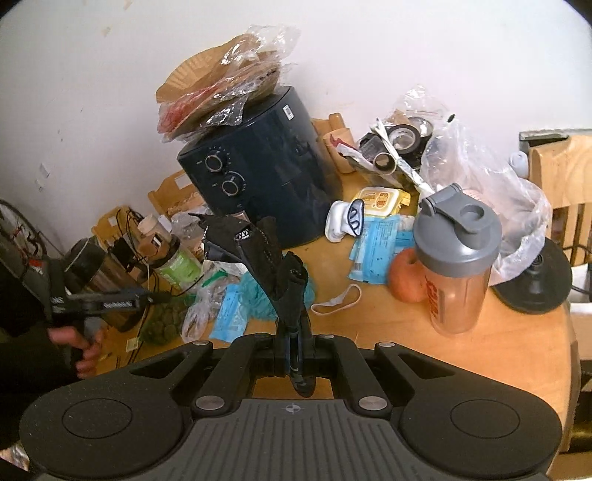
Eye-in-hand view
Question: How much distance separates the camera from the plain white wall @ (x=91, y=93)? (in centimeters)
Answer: 73.5 centimeters

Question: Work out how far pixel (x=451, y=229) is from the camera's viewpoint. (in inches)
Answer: 8.4 inches

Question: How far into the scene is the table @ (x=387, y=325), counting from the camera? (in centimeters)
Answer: 37.9 centimeters

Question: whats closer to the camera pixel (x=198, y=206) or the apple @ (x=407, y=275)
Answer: the apple @ (x=407, y=275)

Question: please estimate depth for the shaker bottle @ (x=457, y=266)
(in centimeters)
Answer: 21.0 centimeters

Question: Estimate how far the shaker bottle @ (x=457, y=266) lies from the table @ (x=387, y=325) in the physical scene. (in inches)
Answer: 7.6 inches

